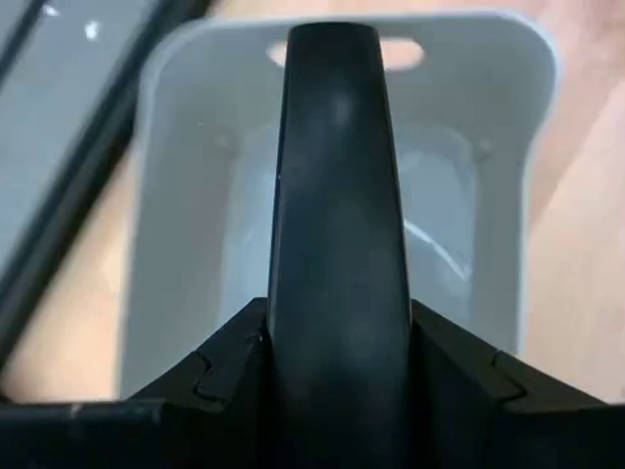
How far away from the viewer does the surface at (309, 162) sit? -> 9.5 cm
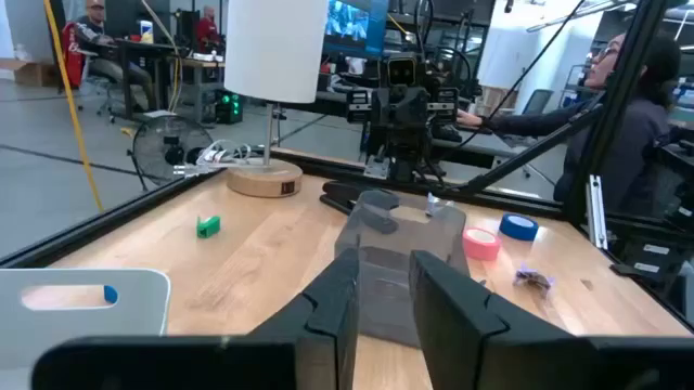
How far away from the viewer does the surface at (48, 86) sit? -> 536.9 cm
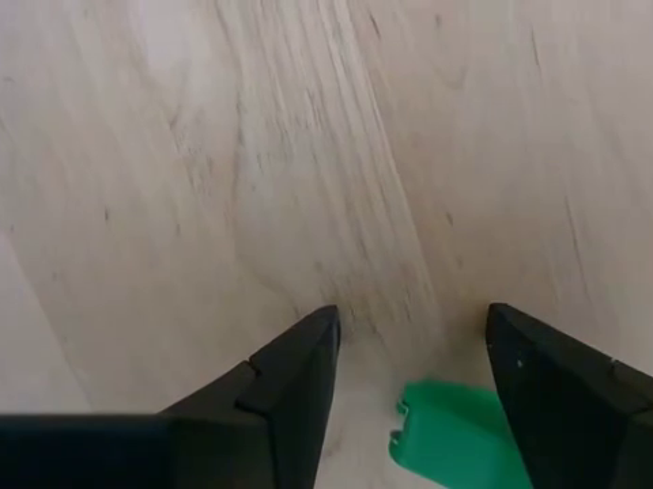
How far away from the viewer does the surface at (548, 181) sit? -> 9.0 cm
